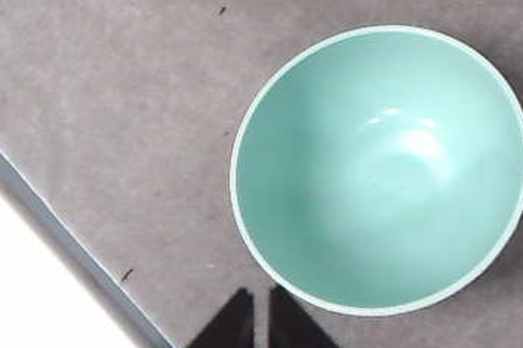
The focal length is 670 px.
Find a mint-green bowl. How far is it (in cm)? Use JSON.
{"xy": [382, 166], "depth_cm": 31.8}
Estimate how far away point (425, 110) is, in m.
0.309
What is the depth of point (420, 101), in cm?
30.8
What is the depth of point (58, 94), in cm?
41.0
